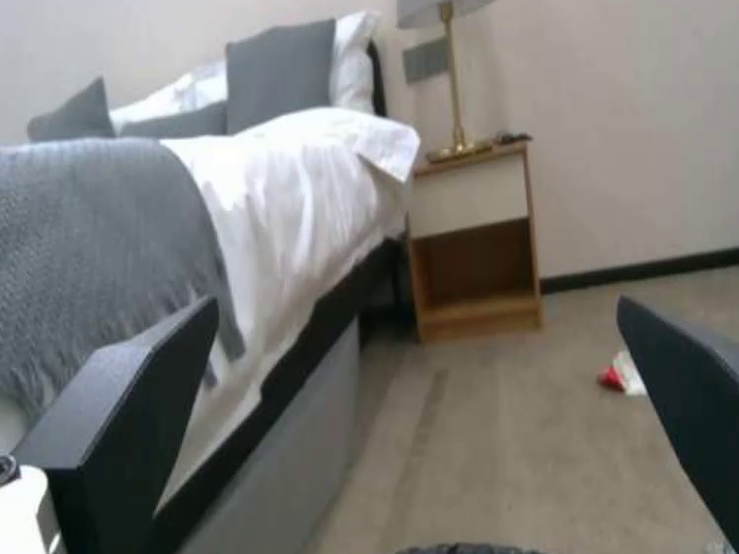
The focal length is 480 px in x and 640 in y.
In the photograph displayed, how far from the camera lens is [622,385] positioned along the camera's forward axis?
41.99 inches

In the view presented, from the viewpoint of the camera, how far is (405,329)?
179.0 cm

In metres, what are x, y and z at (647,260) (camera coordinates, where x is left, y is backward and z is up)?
(-0.988, -1.697, 0.045)

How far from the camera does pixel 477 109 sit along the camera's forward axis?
1766 mm

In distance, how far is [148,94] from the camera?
6.919 feet

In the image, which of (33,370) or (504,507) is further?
(504,507)

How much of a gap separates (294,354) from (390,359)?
703 millimetres

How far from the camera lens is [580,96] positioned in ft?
5.458

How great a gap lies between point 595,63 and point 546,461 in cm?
116.3

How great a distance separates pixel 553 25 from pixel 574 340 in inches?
32.52

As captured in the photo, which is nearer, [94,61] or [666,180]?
[666,180]

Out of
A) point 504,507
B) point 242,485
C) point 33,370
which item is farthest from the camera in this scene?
point 504,507

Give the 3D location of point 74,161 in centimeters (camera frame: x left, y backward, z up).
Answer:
(27.7, -45.5, 8.1)

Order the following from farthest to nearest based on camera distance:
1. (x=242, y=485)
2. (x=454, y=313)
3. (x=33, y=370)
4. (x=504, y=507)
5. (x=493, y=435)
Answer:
(x=454, y=313)
(x=493, y=435)
(x=504, y=507)
(x=242, y=485)
(x=33, y=370)

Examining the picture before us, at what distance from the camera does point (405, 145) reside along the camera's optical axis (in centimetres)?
130.0

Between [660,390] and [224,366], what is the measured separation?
19.70 inches

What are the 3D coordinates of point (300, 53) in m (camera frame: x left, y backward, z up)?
(0.223, -1.586, 0.543)

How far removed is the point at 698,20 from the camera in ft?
5.017

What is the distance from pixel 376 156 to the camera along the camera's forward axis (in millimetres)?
1288

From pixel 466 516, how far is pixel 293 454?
0.309m

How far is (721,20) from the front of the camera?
1.513 metres

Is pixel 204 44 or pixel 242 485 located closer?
pixel 242 485

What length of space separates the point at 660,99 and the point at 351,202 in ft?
3.811
